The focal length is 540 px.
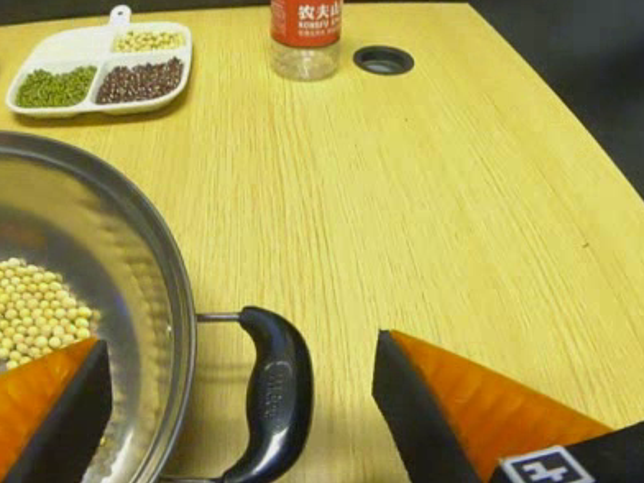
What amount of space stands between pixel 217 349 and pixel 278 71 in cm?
28.4

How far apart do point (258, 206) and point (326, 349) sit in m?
0.114

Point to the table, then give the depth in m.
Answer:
(464, 217), 0.315 m

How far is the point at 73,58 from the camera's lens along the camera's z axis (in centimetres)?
41.7

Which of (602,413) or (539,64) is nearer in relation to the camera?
(602,413)

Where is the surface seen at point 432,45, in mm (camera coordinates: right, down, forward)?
(113, -208, 471)

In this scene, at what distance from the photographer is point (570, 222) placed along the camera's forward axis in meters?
0.312

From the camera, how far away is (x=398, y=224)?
1.019 feet

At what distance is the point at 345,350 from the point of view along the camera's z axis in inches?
9.88

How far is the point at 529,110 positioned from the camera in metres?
0.398

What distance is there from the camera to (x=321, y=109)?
39.4cm

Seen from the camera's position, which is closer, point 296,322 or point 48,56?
point 296,322

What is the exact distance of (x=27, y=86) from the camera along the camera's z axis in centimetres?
38.4

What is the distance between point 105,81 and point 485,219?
1.049 feet

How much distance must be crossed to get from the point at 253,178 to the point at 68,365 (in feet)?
0.739

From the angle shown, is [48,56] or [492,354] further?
[48,56]

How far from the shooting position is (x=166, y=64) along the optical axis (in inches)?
16.27

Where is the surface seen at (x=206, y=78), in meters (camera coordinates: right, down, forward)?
(-0.098, -0.157, 0.421)
